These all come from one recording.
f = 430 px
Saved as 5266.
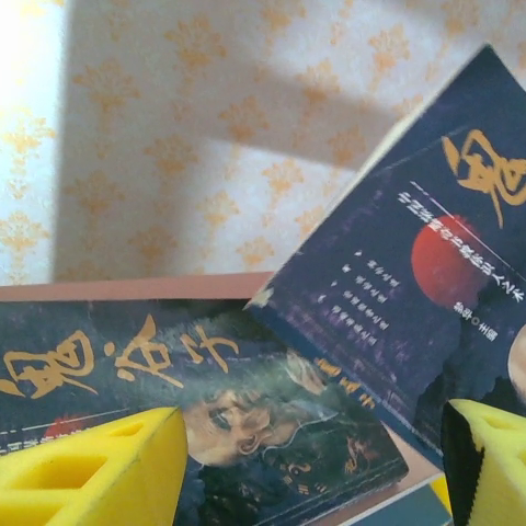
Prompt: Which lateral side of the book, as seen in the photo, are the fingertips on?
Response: left

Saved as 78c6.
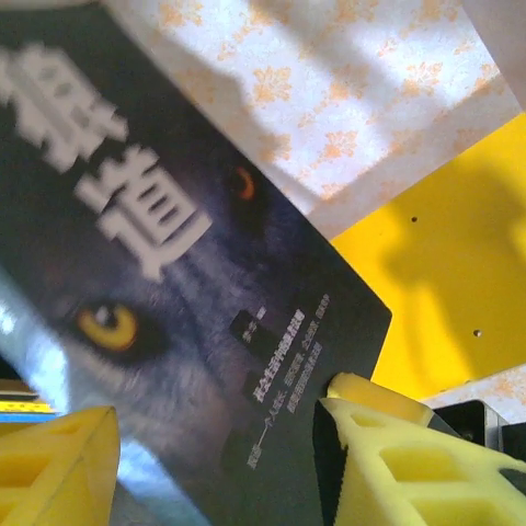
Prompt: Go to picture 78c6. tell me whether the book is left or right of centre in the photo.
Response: left

